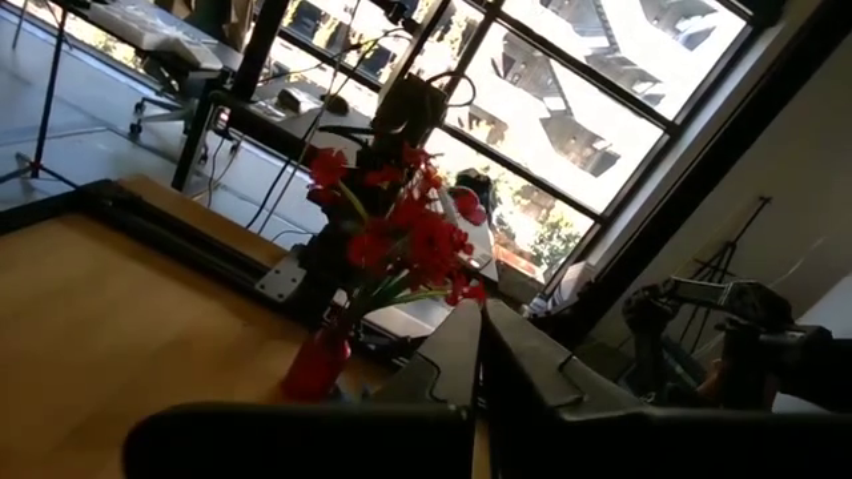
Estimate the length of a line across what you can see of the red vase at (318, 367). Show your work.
Real size ≈ 5.8 cm
Edge pixels: (295, 355), (335, 377)
Apparent size = √((335 − 295)² + (377 − 355)²) = 46 px
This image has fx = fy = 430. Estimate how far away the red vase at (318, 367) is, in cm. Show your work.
Distance = focal length × real size / apparent size = 430 × 5.8 / 46 = 54.2 cm
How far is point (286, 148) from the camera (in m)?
0.97
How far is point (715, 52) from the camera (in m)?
3.08
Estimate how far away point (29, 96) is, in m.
2.32
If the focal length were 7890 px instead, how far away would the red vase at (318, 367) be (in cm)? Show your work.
Distance = focal length × real size / apparent size = 7890 × 5.8 / 46 = 994.8 cm
